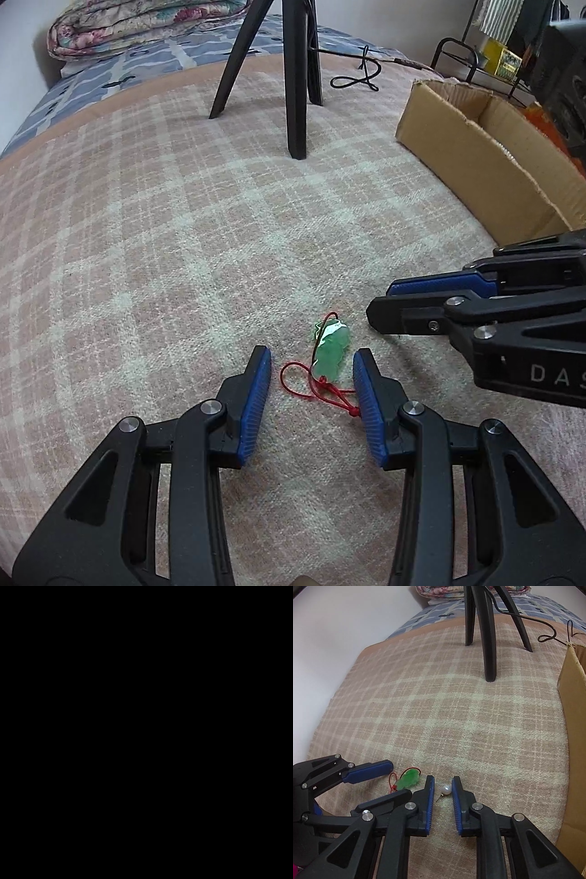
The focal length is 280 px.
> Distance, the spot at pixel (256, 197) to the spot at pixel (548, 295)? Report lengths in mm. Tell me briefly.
Estimated: 165 mm.
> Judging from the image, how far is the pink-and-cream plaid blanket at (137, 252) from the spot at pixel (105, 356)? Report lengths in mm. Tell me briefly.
Around 64 mm, point to point.
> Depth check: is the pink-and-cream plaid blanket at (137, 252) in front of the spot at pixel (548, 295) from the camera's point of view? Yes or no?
No.
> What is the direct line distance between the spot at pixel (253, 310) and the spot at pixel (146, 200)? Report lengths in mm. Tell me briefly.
Around 114 mm.
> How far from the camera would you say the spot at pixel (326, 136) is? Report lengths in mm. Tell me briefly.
Its depth is about 215 mm.
